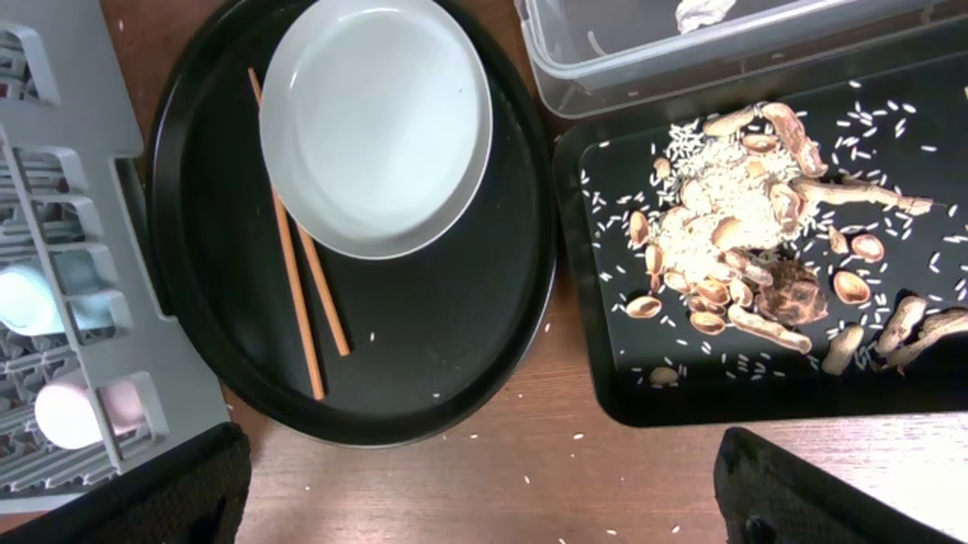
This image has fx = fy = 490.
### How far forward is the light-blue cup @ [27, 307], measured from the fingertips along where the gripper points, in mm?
254 mm

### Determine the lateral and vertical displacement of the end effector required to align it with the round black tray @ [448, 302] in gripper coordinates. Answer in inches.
Left 1.0 in / down 4.1 in

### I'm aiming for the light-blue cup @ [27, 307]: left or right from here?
Left

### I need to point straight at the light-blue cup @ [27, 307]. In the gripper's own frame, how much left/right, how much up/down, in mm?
Left 349 mm / down 110 mm

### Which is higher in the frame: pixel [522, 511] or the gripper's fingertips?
The gripper's fingertips

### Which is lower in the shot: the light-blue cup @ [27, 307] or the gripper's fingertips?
The gripper's fingertips

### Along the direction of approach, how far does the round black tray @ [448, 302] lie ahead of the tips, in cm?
25.2 cm

